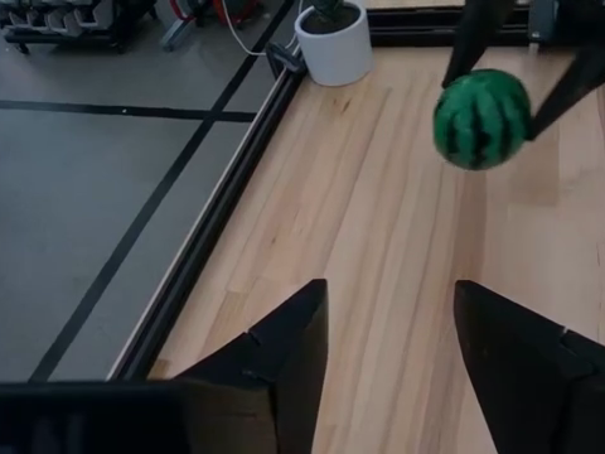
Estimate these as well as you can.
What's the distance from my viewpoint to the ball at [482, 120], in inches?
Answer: 8.8
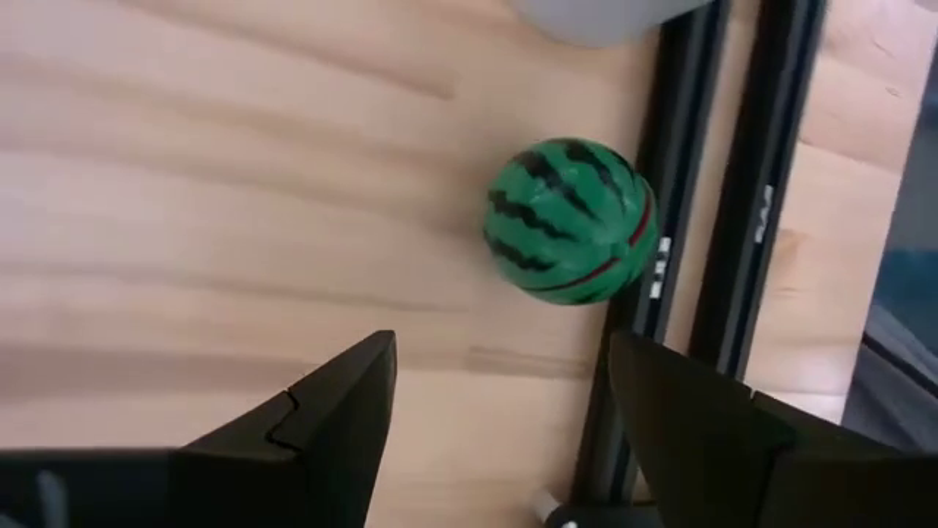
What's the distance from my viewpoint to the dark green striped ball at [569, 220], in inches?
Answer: 6.1
